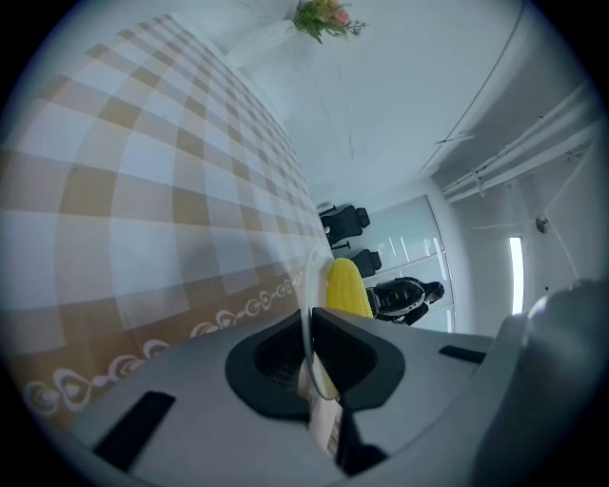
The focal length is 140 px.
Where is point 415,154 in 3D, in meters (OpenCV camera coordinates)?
(1.104, -0.913, 1.139)

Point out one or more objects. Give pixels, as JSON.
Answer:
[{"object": "yellow cob", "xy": [343, 285]}]

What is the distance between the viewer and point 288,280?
18.5cm

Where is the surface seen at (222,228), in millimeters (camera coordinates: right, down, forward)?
(-73, -12, 112)

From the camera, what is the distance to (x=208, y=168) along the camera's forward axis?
4.50 inches

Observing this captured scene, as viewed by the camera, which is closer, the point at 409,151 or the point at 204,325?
the point at 204,325

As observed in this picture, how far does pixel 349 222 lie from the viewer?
2.222 metres

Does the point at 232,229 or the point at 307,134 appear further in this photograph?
the point at 307,134

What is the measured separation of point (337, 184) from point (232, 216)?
141.9cm

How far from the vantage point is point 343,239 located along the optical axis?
2.281 m

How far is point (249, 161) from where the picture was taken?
0.633ft

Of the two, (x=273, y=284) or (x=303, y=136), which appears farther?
(x=303, y=136)

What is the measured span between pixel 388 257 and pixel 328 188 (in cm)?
171.0

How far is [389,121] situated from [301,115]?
0.604 m

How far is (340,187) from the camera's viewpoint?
148.0cm

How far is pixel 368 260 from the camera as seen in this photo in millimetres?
2304

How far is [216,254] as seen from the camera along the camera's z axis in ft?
0.323

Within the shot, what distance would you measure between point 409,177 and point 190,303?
247.5 centimetres
